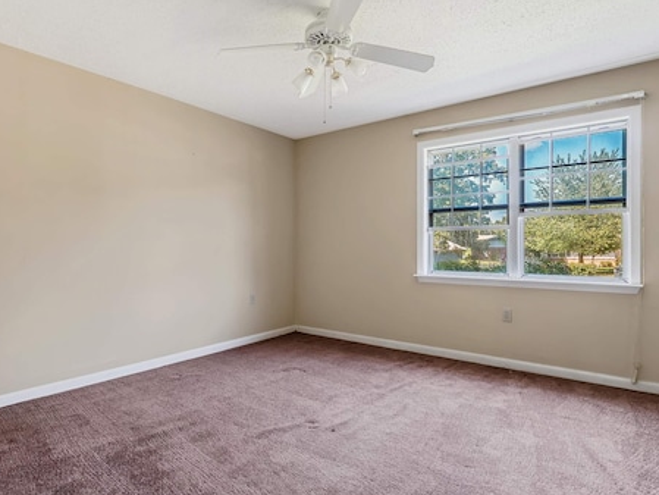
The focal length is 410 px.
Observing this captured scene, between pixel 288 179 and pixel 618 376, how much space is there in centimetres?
378

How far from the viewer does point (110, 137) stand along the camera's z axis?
3274 mm

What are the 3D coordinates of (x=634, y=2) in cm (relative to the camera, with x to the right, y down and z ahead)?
(171, -139, 250)

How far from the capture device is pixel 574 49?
3039mm

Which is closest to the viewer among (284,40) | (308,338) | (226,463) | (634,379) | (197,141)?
(226,463)

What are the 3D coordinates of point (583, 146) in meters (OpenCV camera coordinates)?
(2.08, -0.84, 3.62)

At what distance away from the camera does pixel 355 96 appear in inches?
149

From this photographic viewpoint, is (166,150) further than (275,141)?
No

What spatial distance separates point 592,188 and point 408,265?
1.70 meters

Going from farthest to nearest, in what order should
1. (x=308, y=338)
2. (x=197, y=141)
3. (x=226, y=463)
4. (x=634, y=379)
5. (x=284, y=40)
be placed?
(x=308, y=338), (x=197, y=141), (x=634, y=379), (x=284, y=40), (x=226, y=463)

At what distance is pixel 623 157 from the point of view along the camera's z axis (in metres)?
3.47

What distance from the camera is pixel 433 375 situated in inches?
142

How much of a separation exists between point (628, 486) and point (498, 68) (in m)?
2.81

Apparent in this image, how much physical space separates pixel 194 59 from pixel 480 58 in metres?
2.11

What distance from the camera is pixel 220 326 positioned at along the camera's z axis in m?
4.26

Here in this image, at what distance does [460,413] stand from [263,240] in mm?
2853

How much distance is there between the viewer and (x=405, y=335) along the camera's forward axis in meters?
4.44

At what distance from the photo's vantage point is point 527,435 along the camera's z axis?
252 centimetres

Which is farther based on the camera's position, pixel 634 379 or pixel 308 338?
pixel 308 338

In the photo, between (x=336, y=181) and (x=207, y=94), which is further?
(x=336, y=181)

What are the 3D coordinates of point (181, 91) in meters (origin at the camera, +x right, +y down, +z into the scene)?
(-1.35, -1.40, 3.59)

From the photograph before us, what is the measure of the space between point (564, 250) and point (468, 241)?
0.80 meters

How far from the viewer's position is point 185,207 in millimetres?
3895
